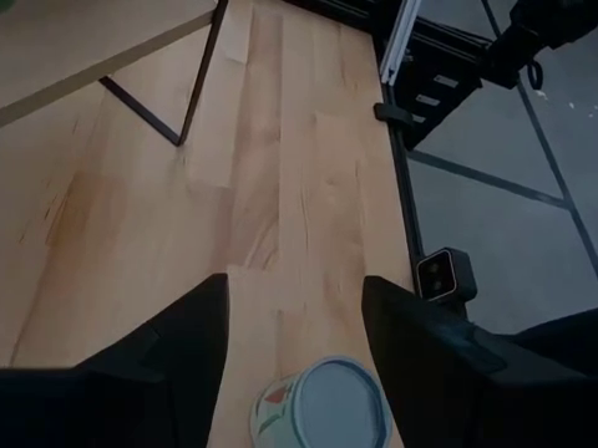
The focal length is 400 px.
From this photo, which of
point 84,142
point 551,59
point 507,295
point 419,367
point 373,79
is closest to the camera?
point 419,367

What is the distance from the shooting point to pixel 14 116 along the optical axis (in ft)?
0.591

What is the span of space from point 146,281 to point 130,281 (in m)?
0.012

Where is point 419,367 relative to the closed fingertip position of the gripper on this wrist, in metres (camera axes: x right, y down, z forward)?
(0.022, 0.008, -0.030)

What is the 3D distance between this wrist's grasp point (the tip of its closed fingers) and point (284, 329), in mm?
238

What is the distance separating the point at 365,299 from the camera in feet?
0.355

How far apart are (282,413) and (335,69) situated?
464 mm

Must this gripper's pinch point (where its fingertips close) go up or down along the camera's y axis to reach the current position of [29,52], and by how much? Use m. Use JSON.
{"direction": "up", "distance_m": 0.106}

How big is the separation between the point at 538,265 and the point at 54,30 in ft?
7.127

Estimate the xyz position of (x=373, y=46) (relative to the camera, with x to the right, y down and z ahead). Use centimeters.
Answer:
(11.3, -27.5, 63.7)

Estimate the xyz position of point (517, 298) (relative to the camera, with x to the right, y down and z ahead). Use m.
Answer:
(0.929, 0.317, 1.790)

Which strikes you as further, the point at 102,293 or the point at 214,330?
the point at 102,293

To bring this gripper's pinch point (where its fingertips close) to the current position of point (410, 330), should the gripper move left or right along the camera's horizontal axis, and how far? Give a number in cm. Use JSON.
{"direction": "right", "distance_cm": 2.1}

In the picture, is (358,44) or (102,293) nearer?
(102,293)

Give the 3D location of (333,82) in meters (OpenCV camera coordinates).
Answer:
(0.044, -0.188, 0.544)

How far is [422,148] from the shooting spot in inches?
81.36

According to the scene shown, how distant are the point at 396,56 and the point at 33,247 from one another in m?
0.529

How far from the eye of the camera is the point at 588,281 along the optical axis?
2.057m

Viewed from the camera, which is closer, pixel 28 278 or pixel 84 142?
pixel 28 278

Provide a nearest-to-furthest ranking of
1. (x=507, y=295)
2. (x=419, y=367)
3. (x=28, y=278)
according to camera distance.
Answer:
(x=419, y=367) < (x=28, y=278) < (x=507, y=295)

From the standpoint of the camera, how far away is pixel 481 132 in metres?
2.372

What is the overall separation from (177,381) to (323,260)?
1.095ft

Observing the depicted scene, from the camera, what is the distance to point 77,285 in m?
0.283

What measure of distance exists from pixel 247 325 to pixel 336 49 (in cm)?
43.9

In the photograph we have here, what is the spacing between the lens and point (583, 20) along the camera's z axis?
66.3cm

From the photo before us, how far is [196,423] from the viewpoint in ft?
0.233

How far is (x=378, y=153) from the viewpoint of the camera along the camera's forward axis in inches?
19.92
